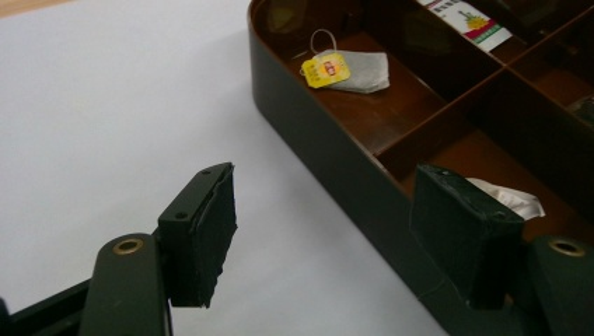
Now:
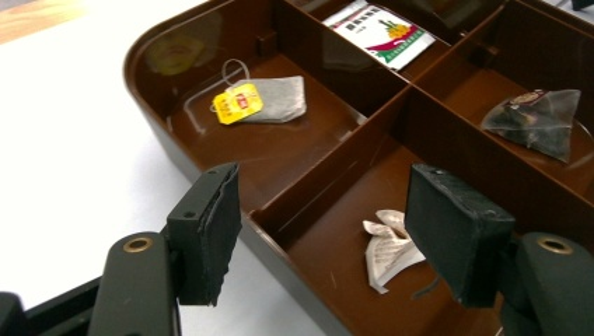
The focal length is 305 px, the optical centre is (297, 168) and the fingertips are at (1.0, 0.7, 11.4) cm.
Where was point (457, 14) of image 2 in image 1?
[534, 14]
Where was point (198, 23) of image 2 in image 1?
out of view
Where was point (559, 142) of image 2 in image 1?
out of view
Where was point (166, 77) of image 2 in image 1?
[267, 33]
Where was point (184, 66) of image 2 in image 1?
[275, 29]
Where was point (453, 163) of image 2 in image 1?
[531, 149]
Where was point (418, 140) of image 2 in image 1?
[496, 125]
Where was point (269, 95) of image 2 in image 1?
[356, 66]
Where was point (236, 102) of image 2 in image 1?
[324, 69]
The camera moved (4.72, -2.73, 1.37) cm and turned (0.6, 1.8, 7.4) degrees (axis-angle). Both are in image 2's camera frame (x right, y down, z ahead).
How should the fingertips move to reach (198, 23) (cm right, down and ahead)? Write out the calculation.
Match in image 1: out of view, so can't triangulate
Estimated depth ≈ 19.3 cm
Right of the camera = (x − centre x) × depth / focal length = (198 − 297) × 19.3 / 305 = -6.3 cm
Down from the camera = (y − centre y) × depth / focal length = (23 − 168) × 19.3 / 305 = -9.2 cm
Offset = (right, down, depth) − fingertips = (-6.3, -9.2, 19.3) − (1.0, 0.7, 11.4) = (-7.3, -9.9, 7.9) cm
Between the fingers? no
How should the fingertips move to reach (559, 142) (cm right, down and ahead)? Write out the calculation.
Match in image 1: out of view, so can't triangulate
Estimated depth ≈ 20.5 cm
Right of the camera ≈ 17.8 cm
Down from the camera ≈ -1.8 cm
Offset = (right, down, depth) − fingertips = (17.8, -1.8, 20.5) − (1.0, 0.7, 11.4) = (16.8, -2.5, 9.1) cm
Between the fingers? no
